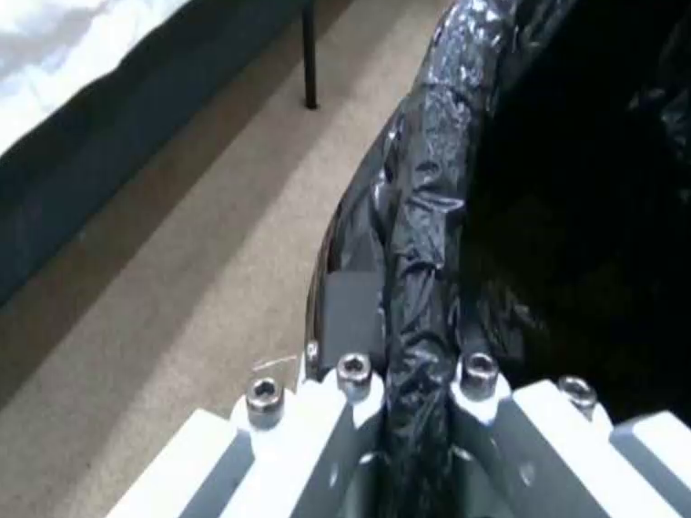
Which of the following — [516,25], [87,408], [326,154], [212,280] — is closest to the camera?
[516,25]

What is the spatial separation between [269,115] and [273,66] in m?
0.17

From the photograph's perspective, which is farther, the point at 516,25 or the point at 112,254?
the point at 112,254

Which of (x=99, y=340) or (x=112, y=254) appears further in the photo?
(x=112, y=254)

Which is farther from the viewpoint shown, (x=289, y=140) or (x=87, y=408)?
(x=289, y=140)

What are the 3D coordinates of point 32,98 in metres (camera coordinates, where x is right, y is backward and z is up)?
(-0.238, -0.336, 0.091)

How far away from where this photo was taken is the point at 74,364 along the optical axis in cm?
57.9

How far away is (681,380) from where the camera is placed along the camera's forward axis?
0.21 metres

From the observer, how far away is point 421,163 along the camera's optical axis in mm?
112

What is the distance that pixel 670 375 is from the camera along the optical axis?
211 mm

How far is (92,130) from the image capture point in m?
0.43

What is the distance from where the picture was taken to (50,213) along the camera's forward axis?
0.42 metres

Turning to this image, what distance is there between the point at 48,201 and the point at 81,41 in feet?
0.40

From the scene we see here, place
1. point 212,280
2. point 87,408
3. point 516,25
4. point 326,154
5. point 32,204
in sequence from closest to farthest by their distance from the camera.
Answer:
point 516,25, point 32,204, point 87,408, point 212,280, point 326,154

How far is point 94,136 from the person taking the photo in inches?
17.21

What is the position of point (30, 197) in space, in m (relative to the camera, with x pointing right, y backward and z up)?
(-0.279, -0.392, 0.041)

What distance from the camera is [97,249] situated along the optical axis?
69.5 centimetres

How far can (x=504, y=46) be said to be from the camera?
13.0 centimetres

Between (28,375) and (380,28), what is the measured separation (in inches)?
39.10

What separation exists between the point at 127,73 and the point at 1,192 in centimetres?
14.6

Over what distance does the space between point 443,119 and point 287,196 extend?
0.69m

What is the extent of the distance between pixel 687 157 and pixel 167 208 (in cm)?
72.6

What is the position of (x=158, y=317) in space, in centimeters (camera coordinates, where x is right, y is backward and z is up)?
(-26.4, -62.8, -6.2)
